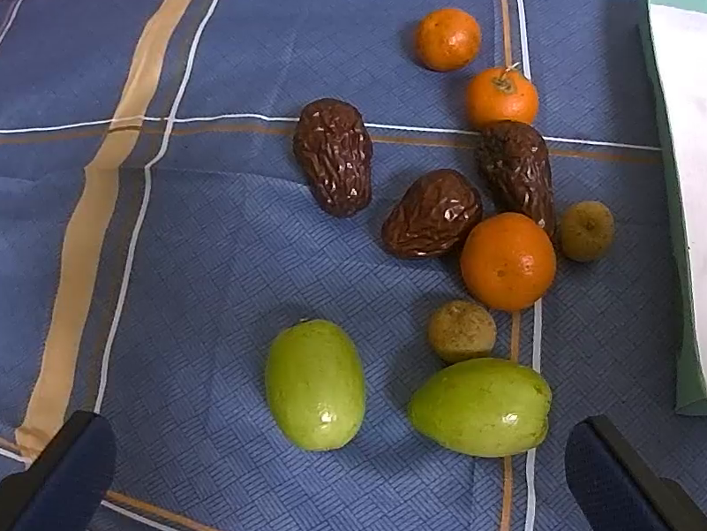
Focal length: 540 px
**Question:** Passing an item from the spot of the small tan fruit at (589, 226) to the spot of the rounder green fruit at (314, 377), which image direction does it move: left or right?
A) right
B) left
**Answer:** B

**Question:** Along the camera's left-right direction, which way would the dark wrinkled fruit at (328, 142) have to move to get farther from the small tan fruit at (589, 226): right or left?
A) right
B) left
**Answer:** B

